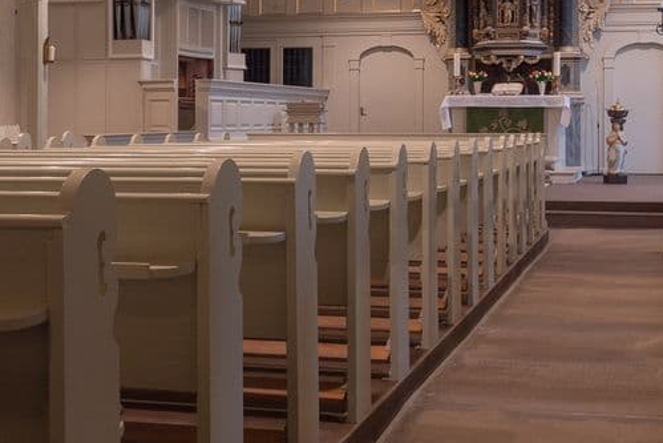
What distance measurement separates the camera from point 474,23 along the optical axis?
19947 millimetres

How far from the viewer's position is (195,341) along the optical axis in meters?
3.15

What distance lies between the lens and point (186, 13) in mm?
17526

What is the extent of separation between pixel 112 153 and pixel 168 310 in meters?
2.79

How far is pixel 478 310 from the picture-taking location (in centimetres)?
731

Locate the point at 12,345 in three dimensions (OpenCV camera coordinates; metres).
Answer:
(-0.62, 0.24, 2.41)

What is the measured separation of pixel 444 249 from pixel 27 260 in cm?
563

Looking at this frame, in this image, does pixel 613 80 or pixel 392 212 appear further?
pixel 613 80

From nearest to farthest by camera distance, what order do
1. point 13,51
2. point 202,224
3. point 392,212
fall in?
point 202,224 → point 392,212 → point 13,51

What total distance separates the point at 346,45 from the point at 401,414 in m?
16.8

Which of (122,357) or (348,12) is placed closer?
(122,357)

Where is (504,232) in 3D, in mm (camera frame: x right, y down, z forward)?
(1209, 69, 8931)

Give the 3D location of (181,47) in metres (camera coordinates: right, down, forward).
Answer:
(-2.10, -2.44, 17.35)

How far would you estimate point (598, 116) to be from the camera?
2050 centimetres

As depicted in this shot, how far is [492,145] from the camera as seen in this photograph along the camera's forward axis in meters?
8.46

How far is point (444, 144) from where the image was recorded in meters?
9.43

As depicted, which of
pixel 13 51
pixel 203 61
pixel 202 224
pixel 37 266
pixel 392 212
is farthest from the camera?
pixel 203 61

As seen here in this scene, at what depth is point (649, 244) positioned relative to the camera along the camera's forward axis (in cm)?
1198

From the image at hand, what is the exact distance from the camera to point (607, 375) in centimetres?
597

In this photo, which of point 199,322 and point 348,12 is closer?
point 199,322

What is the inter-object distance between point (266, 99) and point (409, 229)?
457 inches

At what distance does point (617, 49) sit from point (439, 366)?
15402mm

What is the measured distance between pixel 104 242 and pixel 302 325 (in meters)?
1.36
